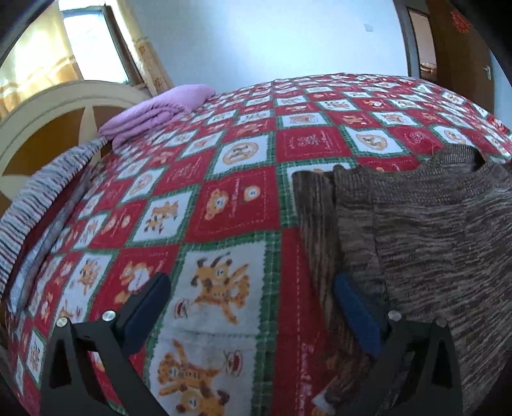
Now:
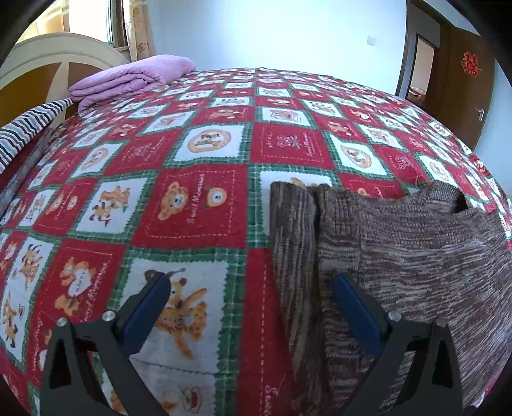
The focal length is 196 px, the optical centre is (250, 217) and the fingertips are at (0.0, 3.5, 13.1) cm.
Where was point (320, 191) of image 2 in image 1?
[334, 171]
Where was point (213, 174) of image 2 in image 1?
[247, 177]
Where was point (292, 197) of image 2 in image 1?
[309, 181]
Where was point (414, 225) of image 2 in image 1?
[430, 186]
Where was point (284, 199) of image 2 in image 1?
[302, 184]
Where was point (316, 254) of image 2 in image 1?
[335, 221]
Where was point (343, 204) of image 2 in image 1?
[356, 177]
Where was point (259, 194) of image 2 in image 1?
[287, 185]
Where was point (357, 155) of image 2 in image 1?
[373, 139]
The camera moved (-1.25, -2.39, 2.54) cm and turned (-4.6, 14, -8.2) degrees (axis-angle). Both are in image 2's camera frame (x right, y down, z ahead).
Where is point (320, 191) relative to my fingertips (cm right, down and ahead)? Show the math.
In image 1: (334, 171)
Lens distortion: too large to triangulate
Depth by eye ≈ 14.6 cm
Right of the camera ≈ 5.5 cm
Down from the camera ≈ -2.1 cm
From the fingertips = (right, down, depth) - fingertips = (5.5, -2.1, 14.6) - (0.0, 3.5, 13.1) = (5.5, -5.6, 1.5) cm
Between the fingers? no
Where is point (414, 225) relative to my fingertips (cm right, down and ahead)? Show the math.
In image 1: (430, 186)
Lens distortion: too large to triangulate
Depth by eye ≈ 14.3 cm
Right of the camera ≈ 16.3 cm
Down from the camera ≈ 0.8 cm
From the fingertips = (right, down, depth) - fingertips = (16.3, 0.8, 14.3) - (0.0, 3.5, 13.1) = (16.3, -2.7, 1.2) cm
Between the fingers? no
